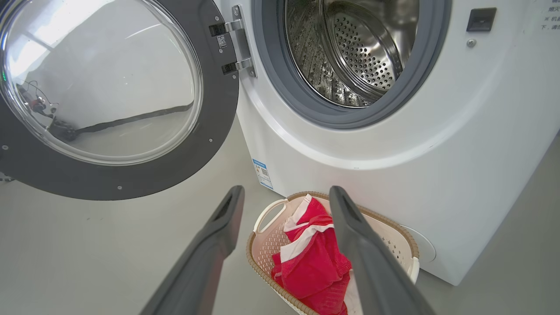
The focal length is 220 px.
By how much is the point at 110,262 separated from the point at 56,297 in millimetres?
157

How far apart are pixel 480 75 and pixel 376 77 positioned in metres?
0.469

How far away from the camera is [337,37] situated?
0.679 metres

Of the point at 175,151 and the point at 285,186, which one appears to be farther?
the point at 285,186

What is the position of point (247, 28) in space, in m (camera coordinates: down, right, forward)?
(-0.305, -0.066, 0.440)

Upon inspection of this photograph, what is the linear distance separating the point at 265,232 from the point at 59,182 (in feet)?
1.285

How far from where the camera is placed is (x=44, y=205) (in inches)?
37.74

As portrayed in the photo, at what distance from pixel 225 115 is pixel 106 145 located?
23.8cm

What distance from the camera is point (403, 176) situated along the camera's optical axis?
35.7cm

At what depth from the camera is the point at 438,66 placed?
0.259m

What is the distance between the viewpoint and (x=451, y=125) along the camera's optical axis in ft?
0.898

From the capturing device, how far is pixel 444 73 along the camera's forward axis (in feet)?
0.846

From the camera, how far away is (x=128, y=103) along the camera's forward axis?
0.397 metres

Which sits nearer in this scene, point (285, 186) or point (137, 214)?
point (285, 186)

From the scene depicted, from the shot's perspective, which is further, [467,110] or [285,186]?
[285,186]

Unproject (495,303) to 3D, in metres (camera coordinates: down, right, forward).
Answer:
(0.249, 0.418, 0.389)

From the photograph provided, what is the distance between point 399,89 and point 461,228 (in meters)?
0.242

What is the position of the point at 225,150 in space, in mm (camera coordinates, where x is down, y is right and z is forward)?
(-126, -270, 1087)

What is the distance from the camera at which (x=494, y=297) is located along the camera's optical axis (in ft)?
1.308

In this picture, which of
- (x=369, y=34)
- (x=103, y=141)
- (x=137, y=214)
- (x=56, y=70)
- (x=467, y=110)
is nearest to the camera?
(x=467, y=110)

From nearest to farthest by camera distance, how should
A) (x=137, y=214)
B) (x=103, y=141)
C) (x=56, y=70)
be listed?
1. (x=56, y=70)
2. (x=103, y=141)
3. (x=137, y=214)

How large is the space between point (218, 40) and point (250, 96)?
13.9cm

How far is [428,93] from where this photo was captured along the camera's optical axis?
283 mm
